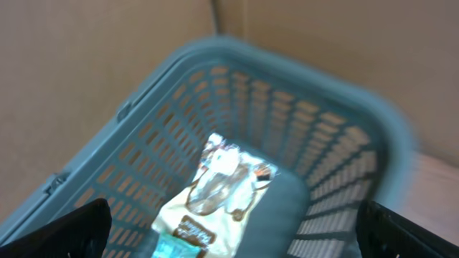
Please estimate the fingertips' distance from the basket at pixel [226, 89]. Answer: The distance from the fingertips to the basket at pixel [226, 89] is 283 millimetres.
